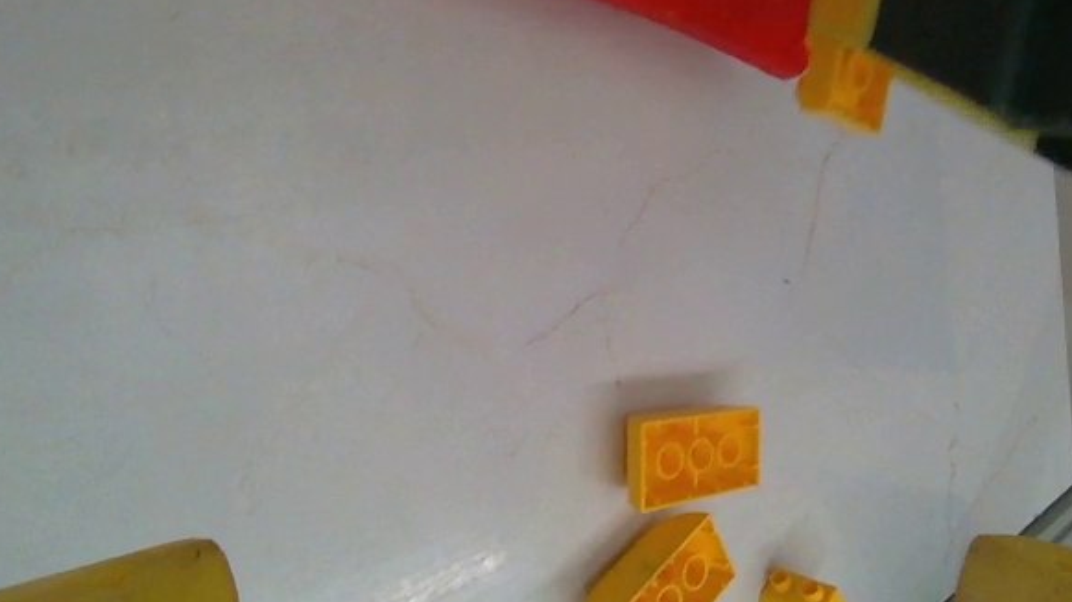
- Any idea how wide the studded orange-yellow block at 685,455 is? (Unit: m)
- It's about 0.033 metres across.
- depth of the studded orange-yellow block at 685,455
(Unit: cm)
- It's 26.7 centimetres away.
